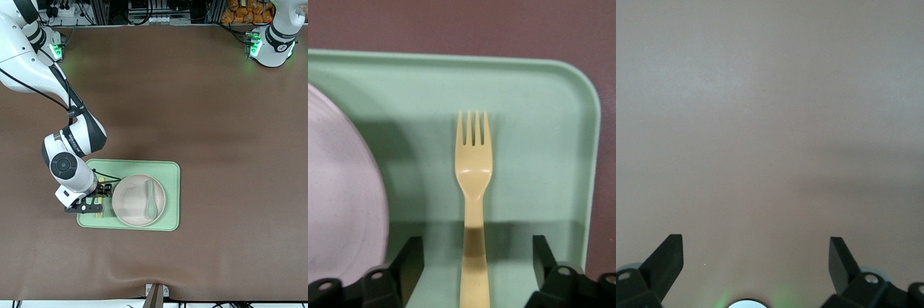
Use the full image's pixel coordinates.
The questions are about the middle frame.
How far are the pincers' tips from the plate at (326,192), in m? Roughly is fine. Number only.
0.11
Relative to the gripper, where exactly is the light-green tray at (544,115): left/right, above/below, ahead/behind, in m? Roughly is fine. Number only. Positive means right and up and forward.
[+0.04, +0.09, +0.01]
